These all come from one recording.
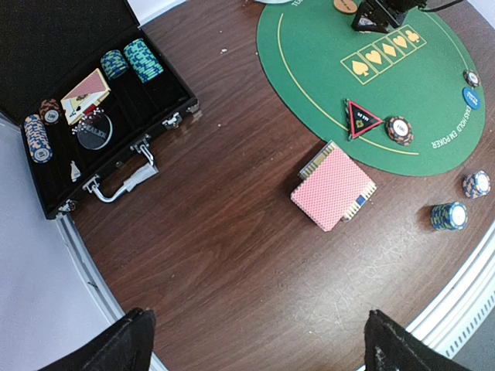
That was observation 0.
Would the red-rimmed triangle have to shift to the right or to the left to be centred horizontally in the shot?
left
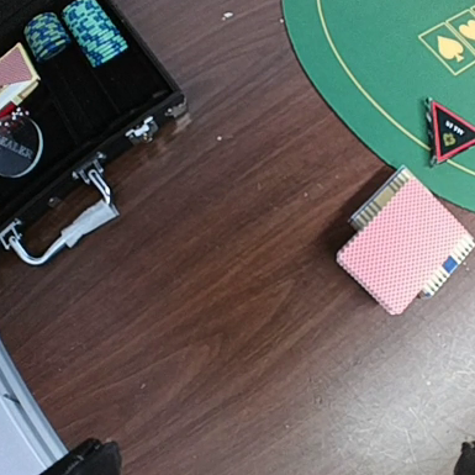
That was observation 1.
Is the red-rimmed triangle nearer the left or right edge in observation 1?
right
